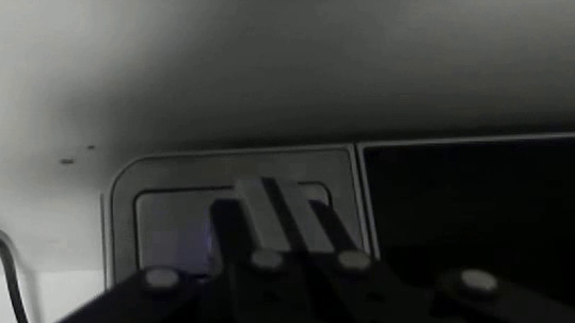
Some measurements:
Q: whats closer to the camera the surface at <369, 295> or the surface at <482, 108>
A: the surface at <369, 295>
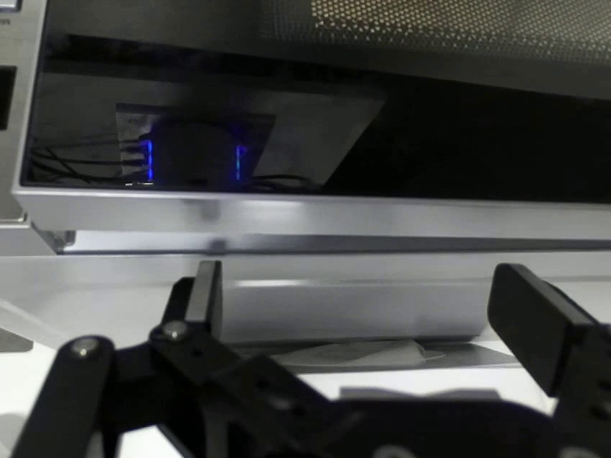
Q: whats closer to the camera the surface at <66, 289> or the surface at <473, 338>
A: the surface at <66, 289>
